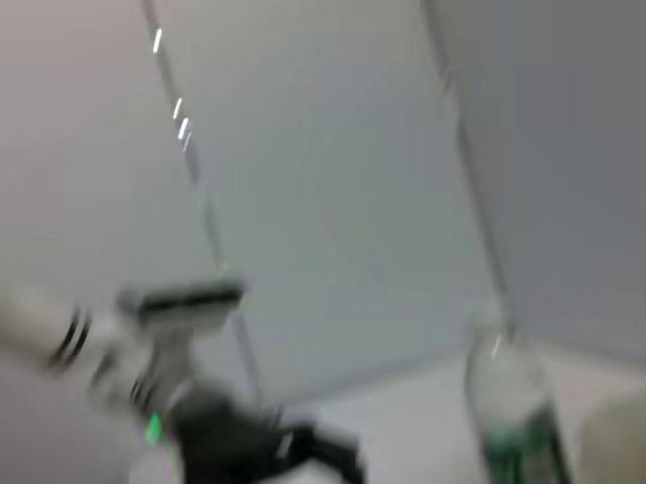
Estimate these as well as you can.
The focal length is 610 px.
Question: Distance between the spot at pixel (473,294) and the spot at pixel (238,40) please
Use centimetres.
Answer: Approximately 51.4 centimetres.

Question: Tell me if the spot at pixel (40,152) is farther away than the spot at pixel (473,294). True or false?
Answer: false

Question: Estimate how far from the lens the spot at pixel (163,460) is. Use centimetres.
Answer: The camera is 80.5 centimetres from the spot at pixel (163,460).

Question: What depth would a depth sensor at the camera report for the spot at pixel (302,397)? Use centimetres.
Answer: About 90.4 centimetres from the camera.

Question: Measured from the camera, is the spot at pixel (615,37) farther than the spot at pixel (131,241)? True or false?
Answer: false

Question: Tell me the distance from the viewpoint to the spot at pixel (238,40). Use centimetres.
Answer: Roughly 86.9 centimetres from the viewpoint.

